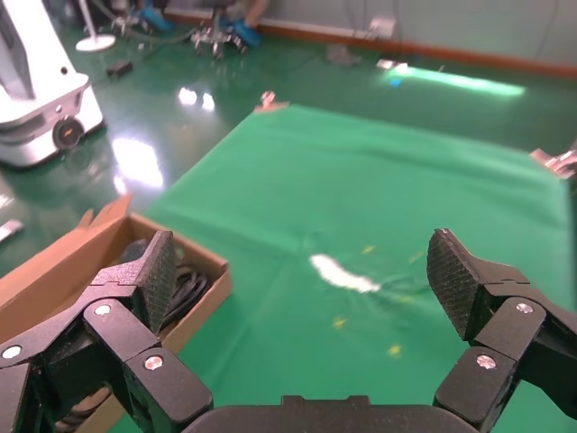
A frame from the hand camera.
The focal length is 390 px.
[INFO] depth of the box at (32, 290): 0.44 m
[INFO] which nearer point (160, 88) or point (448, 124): point (448, 124)
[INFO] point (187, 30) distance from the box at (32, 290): 3.72 m
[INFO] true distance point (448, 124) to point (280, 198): 1.88 m
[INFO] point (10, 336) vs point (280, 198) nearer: point (10, 336)
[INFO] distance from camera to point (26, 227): 1.70 m
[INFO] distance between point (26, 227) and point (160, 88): 1.41 m
